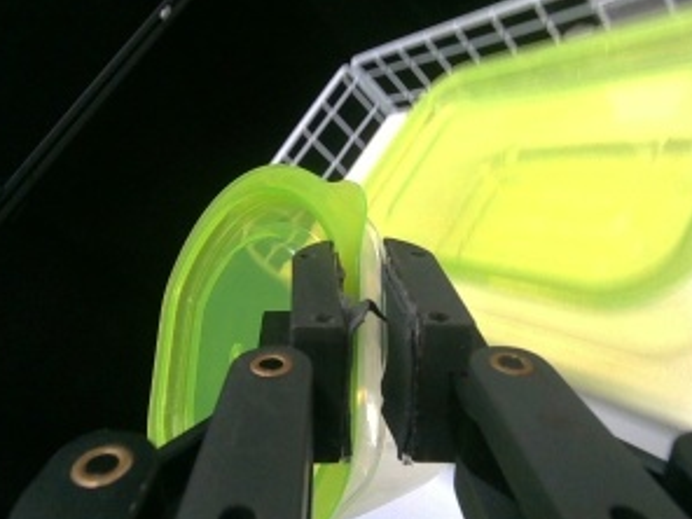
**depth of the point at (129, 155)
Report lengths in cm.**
107cm

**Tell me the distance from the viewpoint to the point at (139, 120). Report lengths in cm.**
107cm

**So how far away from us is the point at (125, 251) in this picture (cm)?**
111cm

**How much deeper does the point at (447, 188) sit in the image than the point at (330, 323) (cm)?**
14cm

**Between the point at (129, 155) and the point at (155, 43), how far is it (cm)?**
25cm

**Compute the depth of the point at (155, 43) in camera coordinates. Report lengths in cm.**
106cm

